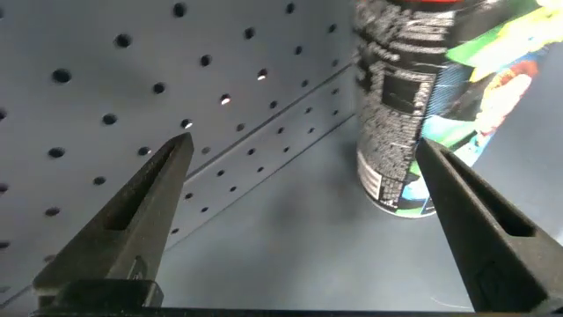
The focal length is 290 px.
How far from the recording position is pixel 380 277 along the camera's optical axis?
0.182m

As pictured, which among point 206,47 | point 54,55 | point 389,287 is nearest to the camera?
point 54,55

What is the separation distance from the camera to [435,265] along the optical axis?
0.179m

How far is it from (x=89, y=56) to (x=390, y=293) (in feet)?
0.643

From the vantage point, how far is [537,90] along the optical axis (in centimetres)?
23.4

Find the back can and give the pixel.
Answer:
[422,114]

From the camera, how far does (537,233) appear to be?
78mm

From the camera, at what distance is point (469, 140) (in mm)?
147

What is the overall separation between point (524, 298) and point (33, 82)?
16.1 centimetres

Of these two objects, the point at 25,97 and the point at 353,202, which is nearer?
the point at 25,97

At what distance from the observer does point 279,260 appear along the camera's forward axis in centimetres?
19.8

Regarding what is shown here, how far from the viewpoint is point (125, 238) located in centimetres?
7.6

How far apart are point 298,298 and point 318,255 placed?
0.030 metres

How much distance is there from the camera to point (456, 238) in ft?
0.318

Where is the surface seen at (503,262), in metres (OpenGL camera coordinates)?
(0.059, -0.027, -0.076)

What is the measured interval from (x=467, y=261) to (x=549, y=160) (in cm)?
17.4

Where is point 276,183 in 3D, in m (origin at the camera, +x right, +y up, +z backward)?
(-0.004, -0.017, -0.226)

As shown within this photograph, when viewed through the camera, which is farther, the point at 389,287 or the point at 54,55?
the point at 389,287
